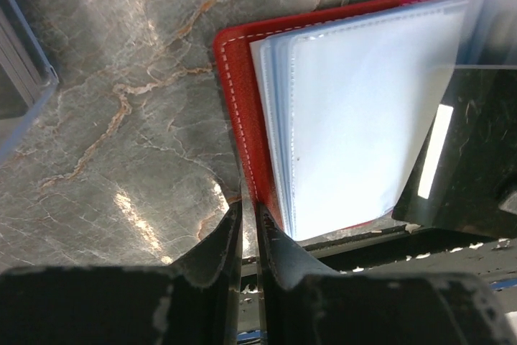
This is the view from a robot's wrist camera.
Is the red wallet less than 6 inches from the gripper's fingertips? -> Yes.
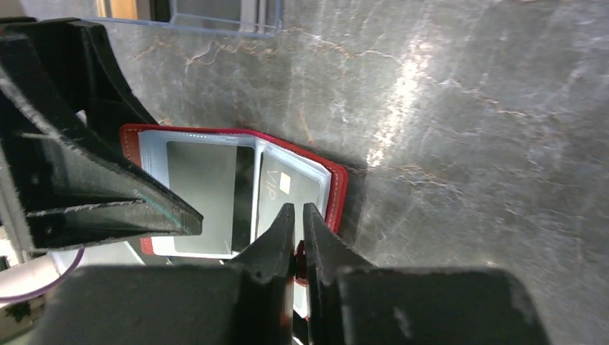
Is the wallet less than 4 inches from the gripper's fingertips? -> Yes.
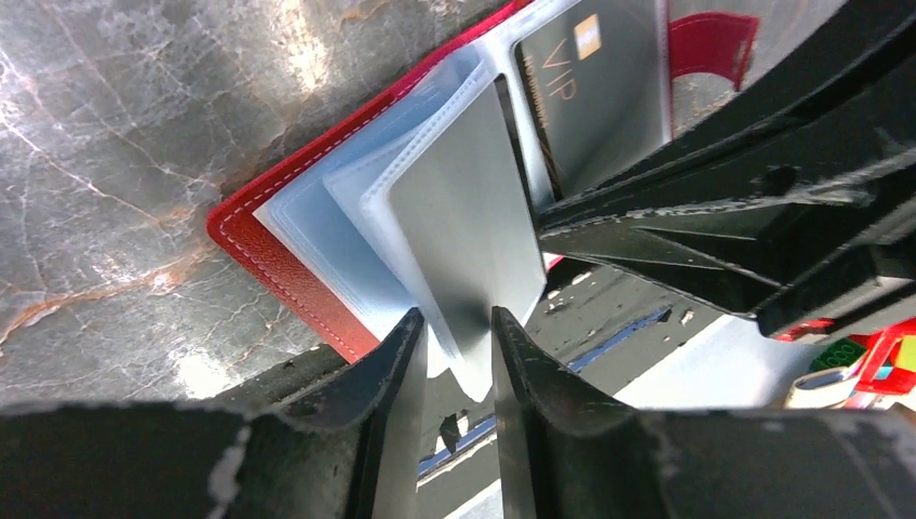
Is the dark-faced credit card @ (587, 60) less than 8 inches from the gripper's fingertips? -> Yes.
